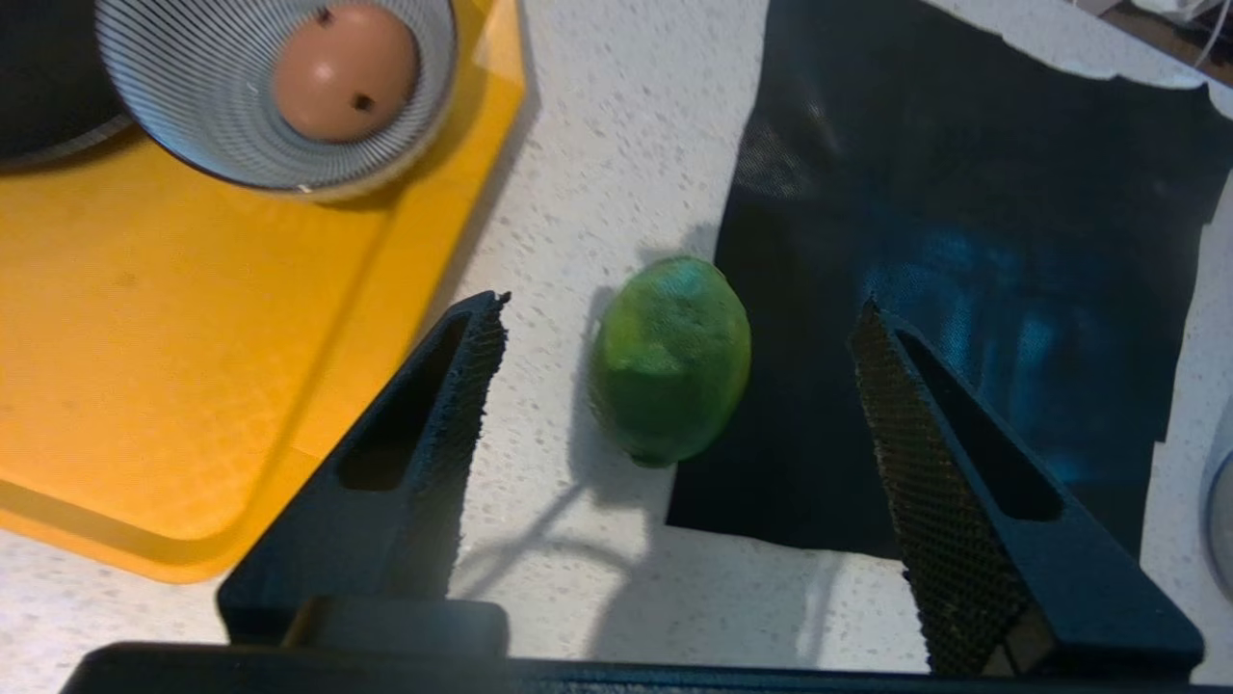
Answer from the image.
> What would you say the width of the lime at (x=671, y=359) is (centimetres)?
Maybe 6.8 centimetres.
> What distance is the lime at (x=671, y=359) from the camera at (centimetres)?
21.0 centimetres.
